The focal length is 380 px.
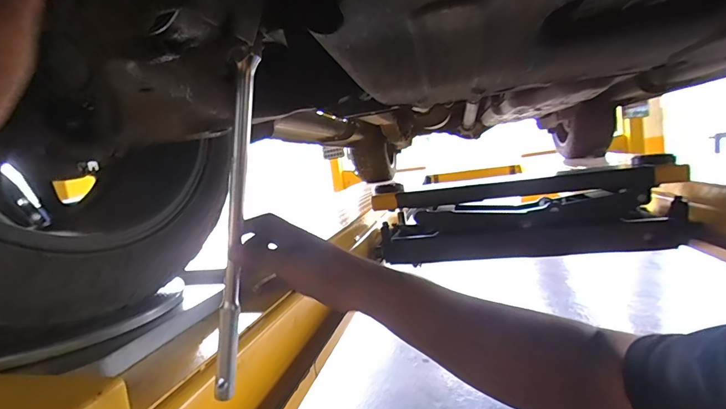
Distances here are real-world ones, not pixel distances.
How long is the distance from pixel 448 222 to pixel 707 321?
149.6 centimetres

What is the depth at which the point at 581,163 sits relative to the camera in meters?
2.393

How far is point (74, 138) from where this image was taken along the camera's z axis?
1.737 feet

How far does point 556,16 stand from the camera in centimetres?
29.2

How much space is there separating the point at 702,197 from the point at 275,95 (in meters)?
1.163

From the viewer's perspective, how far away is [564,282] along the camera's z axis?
99.96 inches

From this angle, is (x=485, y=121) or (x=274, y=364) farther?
(x=485, y=121)

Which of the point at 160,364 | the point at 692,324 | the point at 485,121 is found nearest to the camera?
the point at 160,364

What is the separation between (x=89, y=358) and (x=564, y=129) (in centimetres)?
274.7

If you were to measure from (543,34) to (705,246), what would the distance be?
37.18 inches

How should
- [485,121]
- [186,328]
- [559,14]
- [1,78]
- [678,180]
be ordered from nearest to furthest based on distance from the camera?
[1,78] → [559,14] → [186,328] → [678,180] → [485,121]

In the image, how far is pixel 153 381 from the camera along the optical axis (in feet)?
1.526

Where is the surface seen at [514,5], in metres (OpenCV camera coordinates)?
(0.105, -0.137, 0.263)

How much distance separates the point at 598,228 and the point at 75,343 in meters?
1.186

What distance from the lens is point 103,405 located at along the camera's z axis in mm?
345

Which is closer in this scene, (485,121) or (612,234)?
(612,234)

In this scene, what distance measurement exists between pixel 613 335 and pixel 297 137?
164.3 centimetres

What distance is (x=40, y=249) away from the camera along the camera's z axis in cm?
45.3

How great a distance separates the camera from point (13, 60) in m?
0.139

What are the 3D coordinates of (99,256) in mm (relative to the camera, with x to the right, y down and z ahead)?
(-352, 69, 512)

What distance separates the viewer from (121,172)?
0.804m

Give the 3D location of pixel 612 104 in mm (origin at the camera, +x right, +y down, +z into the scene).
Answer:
(1336, -536, 2040)

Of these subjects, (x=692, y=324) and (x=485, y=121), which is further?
(x=485, y=121)
